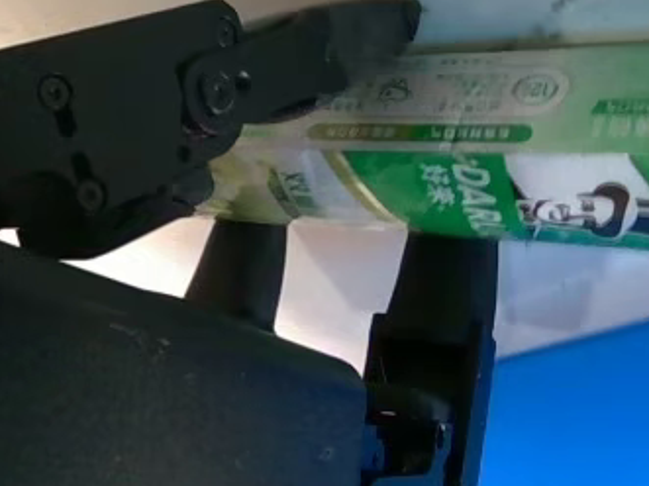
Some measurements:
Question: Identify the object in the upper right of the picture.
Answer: It is a green Darlie toothpaste package with a picture of a man in a hat on it.

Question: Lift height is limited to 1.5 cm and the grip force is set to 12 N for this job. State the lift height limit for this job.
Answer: 1.5 cm

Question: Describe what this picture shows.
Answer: A black gripper is up close to a green Darlie toothpaste package, with white and bright blue areas behind it.

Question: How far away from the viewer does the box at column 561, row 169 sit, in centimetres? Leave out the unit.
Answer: 11.9

